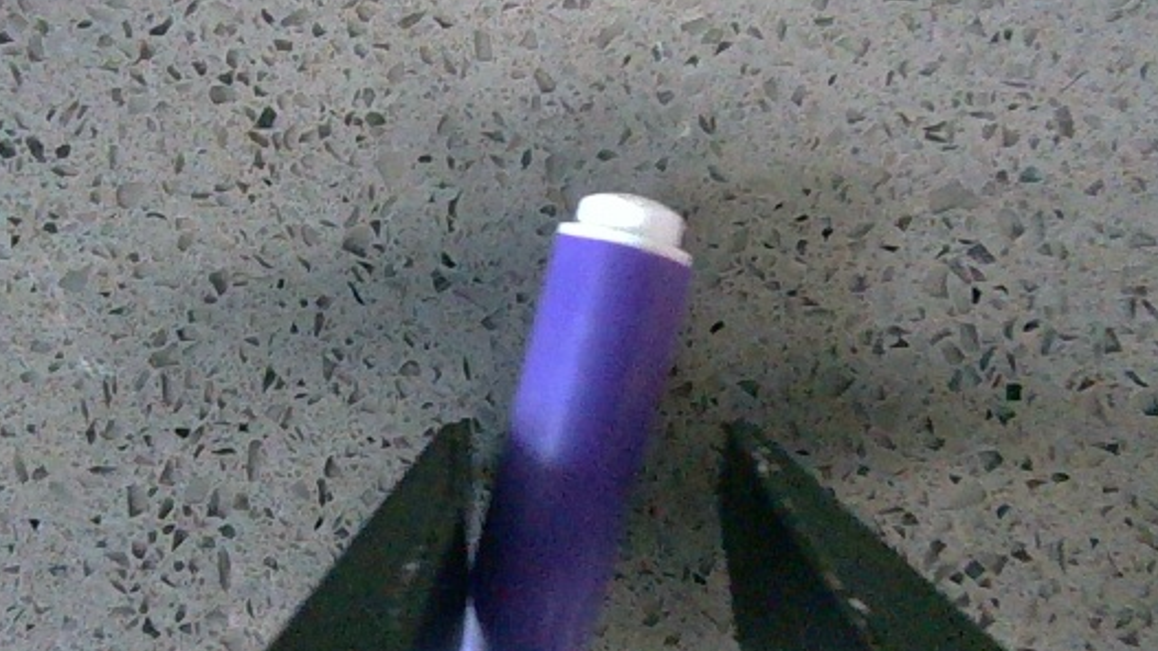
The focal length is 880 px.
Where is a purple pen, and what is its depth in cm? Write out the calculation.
Pixel: (618, 273)
Edges: (496, 481), (624, 513)
Size in the image = √((624 - 496)² + (513 - 481)²) = 132 px
Physical size ≈ 1.4 cm
Distance = focal length × physical size / size in the image = 880 × 1.4 / 132 = 9.3 cm
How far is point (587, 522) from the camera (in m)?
0.089
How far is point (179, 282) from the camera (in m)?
0.108
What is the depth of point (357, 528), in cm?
10.5
